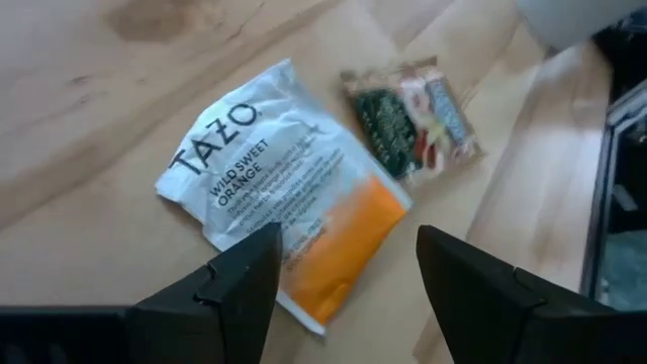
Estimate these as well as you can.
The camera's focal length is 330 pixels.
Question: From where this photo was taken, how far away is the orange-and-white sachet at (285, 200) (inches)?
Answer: I'd say 4.4 inches.

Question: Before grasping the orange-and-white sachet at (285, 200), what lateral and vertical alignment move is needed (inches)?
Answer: The offset is 0.9 inches left and 0.5 inches up.

